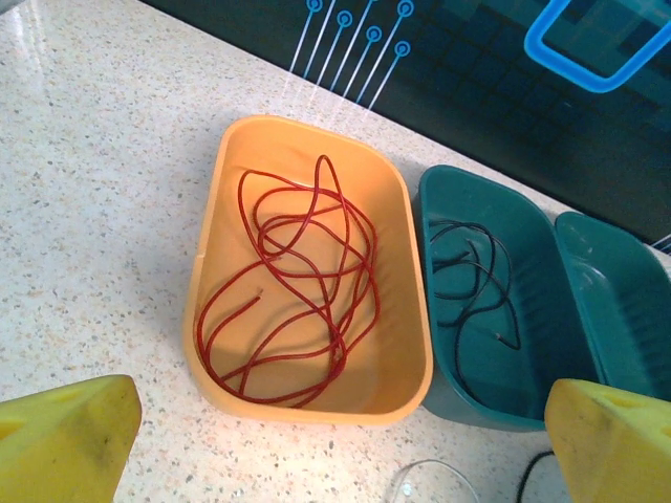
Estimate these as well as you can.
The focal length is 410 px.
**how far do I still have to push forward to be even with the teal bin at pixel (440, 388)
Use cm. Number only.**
14.2

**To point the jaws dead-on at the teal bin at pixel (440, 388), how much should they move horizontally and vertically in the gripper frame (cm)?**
6.9 right, 14.1 down

